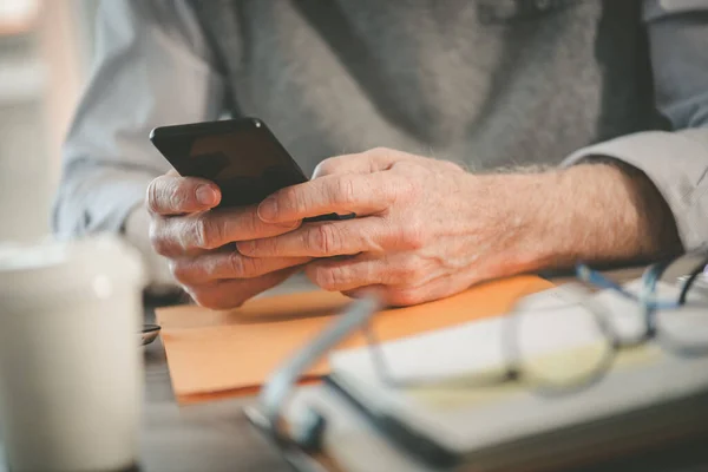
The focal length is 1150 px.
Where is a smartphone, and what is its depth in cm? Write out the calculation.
Location: (233, 158)
Endpoints: (152, 130), (353, 215)
Span in pixels = sqrt((353 - 152)^2 + (215 - 130)^2) = 218 px
Physical span ≈ 11.5 cm
Depth = focal length * physical span / span in pixels = 1150 * 11.5 / 218 = 60.7 cm
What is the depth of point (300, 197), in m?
0.629
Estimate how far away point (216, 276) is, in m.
0.686
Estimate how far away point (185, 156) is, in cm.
61.2
